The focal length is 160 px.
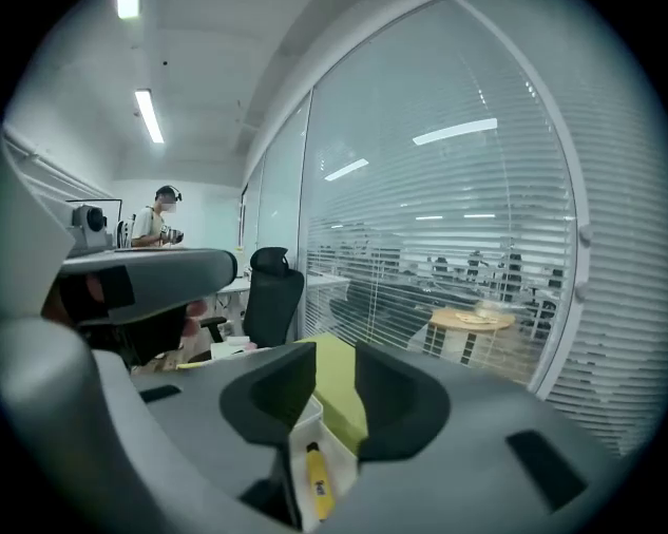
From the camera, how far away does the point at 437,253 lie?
37.0 cm

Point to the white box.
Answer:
(306, 427)

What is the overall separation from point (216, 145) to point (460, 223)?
4.279 m

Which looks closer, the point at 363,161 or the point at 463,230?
the point at 463,230

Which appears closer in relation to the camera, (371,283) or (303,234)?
(371,283)

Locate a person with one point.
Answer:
[161,214]

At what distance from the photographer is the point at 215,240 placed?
2.869 metres

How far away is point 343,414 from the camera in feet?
0.938

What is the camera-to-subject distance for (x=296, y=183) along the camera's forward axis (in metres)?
0.941

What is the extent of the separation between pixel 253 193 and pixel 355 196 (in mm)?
2023

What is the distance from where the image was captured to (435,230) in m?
0.369

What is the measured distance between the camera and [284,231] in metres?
1.082

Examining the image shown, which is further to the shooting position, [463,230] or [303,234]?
[303,234]

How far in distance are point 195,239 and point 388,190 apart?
364.9cm

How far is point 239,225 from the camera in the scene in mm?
3166

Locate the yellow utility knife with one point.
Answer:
[318, 484]

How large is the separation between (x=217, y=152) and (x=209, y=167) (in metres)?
0.399

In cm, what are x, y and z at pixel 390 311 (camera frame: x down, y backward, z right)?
(14.7, -49.2, 18.5)

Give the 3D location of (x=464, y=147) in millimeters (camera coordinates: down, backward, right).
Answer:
(-302, -272, 328)

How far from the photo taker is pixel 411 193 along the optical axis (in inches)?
16.11
